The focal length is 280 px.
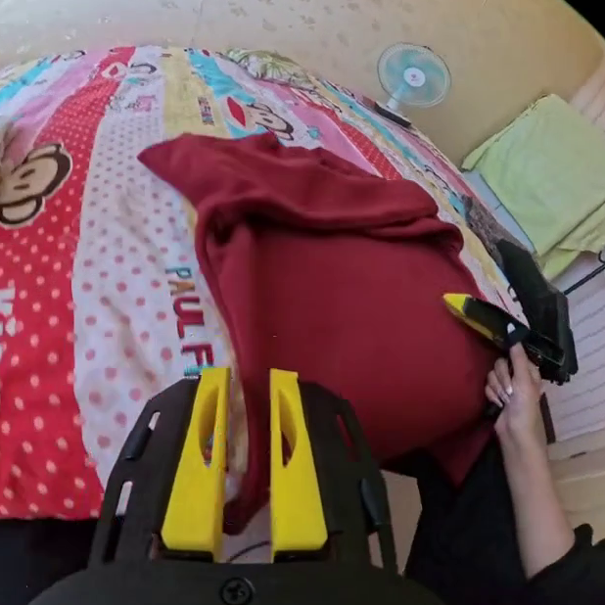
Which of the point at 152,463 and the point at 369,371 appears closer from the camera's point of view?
the point at 152,463

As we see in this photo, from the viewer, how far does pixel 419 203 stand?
0.495 metres

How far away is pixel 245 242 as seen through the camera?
0.240 m

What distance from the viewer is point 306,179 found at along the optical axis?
384 millimetres

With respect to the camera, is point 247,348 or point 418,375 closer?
point 247,348

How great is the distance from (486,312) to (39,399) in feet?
1.503

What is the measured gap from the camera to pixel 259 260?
261 millimetres

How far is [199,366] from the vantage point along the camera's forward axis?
0.178 meters

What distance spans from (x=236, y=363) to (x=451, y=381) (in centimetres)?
26.4

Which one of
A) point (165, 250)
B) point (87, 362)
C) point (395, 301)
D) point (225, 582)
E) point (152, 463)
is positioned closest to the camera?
point (225, 582)

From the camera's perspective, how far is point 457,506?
331 millimetres

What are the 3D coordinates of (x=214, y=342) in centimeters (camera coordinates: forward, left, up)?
(19.3, 6.3, -2.7)

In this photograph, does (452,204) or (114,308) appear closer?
(114,308)

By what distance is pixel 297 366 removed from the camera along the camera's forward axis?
0.712ft

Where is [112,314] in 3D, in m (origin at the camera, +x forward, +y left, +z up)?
(0.167, 0.133, -0.002)

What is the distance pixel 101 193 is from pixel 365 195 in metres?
0.375

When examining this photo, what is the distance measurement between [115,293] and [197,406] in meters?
0.146

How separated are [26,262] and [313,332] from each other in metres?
0.261

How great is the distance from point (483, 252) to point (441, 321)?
19.07 inches

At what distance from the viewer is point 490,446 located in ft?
1.214

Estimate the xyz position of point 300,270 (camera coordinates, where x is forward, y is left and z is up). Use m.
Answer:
(0.284, 0.002, 0.032)

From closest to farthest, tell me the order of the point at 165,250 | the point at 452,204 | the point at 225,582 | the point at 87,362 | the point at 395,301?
the point at 225,582
the point at 87,362
the point at 165,250
the point at 395,301
the point at 452,204

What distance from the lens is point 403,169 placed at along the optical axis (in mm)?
745
